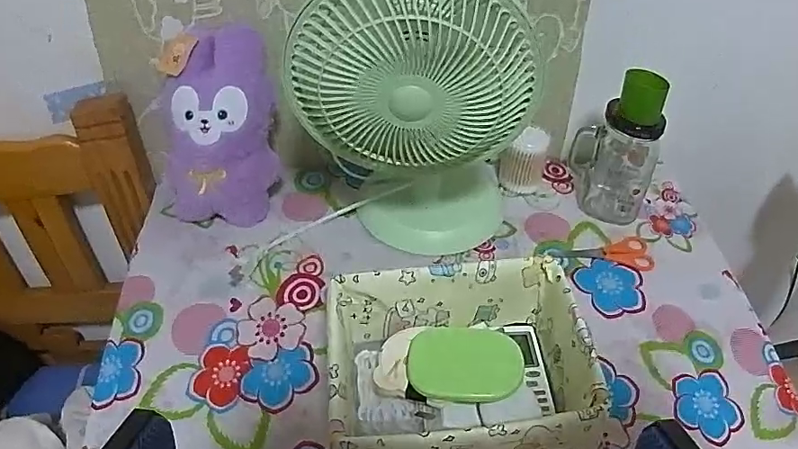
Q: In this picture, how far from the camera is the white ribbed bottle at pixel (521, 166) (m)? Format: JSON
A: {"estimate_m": 0.660}
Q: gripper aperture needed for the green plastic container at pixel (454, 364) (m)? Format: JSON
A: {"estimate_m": 0.092}
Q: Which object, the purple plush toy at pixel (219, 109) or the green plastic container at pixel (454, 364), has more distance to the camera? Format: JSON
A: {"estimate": "purple plush toy"}
